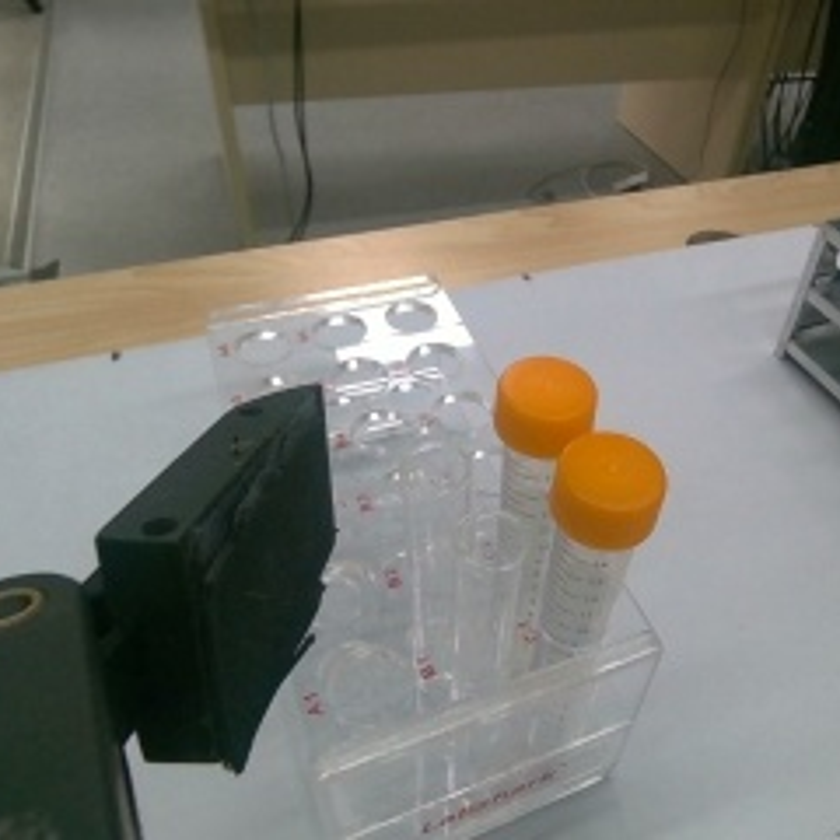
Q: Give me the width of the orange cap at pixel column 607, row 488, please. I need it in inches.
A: 0.8in
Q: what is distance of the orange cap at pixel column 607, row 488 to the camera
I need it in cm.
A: 13.7cm
